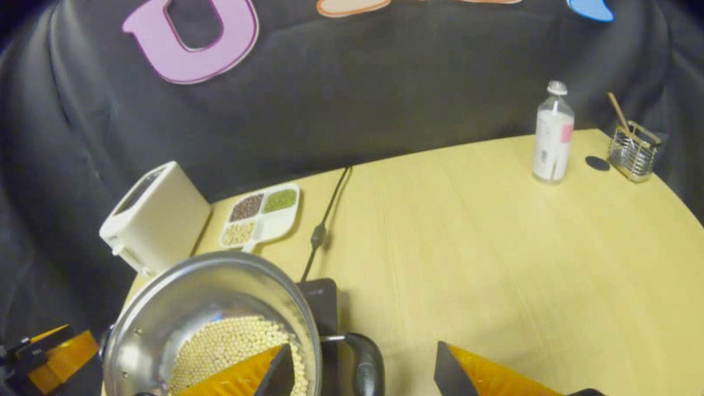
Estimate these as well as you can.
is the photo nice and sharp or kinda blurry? a bit soft and blurry
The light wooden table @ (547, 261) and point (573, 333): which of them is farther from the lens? the light wooden table @ (547, 261)
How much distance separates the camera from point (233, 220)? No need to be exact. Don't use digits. five hundred nine millimetres
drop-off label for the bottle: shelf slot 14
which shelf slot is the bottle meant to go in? slot 14
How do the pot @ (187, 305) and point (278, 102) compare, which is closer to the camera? the pot @ (187, 305)
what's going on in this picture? a light wooden table against a black cloth backdrop holds a metal pot of small pale round things, a white toaster, a divided tray, a bottle and a small wire basket, with orange gripper fingers at the bottom edge.
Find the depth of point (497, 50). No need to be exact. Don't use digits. three hundred ninety-five millimetres
